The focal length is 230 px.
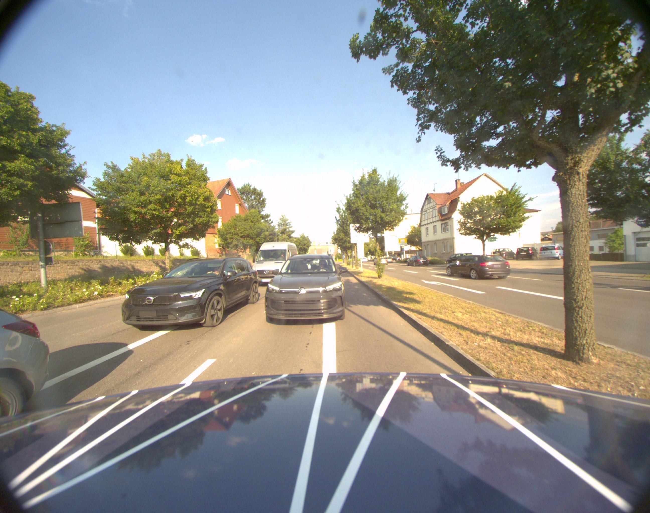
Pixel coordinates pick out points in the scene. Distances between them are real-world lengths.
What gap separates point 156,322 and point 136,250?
25616 millimetres

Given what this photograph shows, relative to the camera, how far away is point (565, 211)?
253cm

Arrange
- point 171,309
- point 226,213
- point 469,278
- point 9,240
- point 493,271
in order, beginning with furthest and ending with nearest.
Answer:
point 226,213, point 9,240, point 469,278, point 493,271, point 171,309

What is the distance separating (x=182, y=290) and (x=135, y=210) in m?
11.1

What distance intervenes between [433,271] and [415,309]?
1549 centimetres

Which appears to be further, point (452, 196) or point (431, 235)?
point (431, 235)

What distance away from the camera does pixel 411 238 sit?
168 feet

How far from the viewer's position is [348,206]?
12.8 metres

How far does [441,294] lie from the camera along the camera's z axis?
8976 mm

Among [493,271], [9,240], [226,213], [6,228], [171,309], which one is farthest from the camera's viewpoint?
[226,213]

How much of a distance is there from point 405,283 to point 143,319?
1072cm

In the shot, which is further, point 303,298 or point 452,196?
point 452,196

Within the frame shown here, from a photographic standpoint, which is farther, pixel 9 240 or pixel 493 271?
pixel 9 240

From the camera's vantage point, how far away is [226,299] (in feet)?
19.0

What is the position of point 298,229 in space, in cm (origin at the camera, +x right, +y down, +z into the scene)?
(-635, -662, 5184)

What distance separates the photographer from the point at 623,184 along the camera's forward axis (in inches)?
435

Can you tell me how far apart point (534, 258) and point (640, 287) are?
23.5 meters

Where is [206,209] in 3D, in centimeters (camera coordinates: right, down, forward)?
(-862, -356, 1640)

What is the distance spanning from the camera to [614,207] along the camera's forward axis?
11.7 metres

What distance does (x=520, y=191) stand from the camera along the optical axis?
19.3 m

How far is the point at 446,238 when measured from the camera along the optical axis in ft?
114

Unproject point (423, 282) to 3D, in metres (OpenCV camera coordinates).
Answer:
(5.46, 1.34, 12.84)

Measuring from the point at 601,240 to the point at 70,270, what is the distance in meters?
71.5
